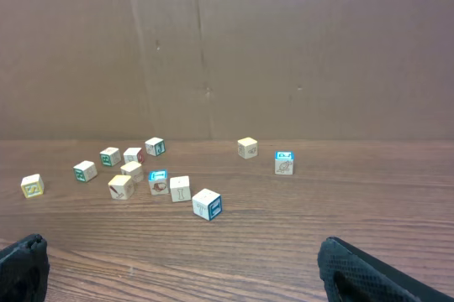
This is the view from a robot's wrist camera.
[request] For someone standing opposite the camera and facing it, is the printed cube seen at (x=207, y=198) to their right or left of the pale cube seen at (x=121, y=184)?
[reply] left
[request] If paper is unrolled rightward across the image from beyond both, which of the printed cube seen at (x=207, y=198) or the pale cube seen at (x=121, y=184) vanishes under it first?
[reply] the pale cube
